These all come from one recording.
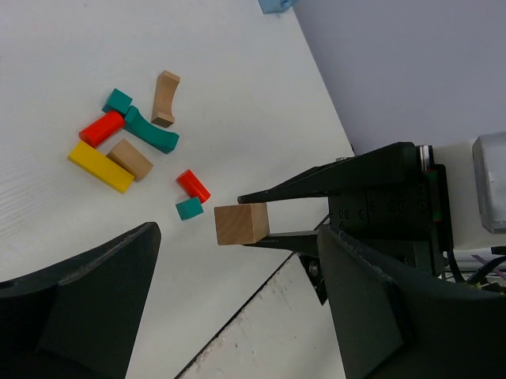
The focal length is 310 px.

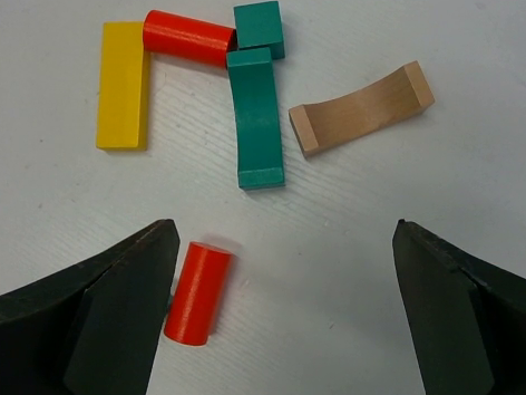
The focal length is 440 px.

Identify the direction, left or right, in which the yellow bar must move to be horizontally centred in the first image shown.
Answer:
right
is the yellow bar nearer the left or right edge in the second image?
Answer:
left
